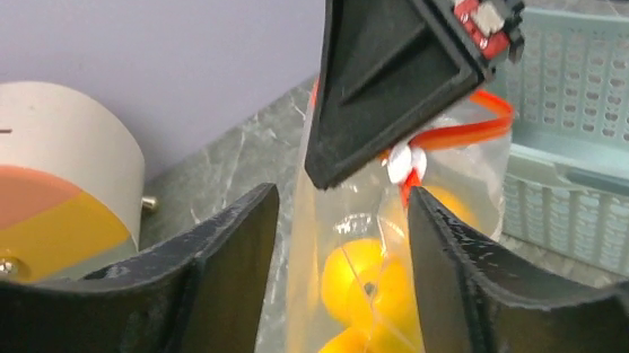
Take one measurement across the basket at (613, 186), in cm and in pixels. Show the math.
True size ≈ 23.6 cm
Edge pixels: (605, 18), (605, 268)
Size in the image = 268 − 18 = 250 px
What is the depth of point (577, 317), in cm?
3.9
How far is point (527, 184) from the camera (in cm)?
36.5
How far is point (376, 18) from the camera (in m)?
0.17
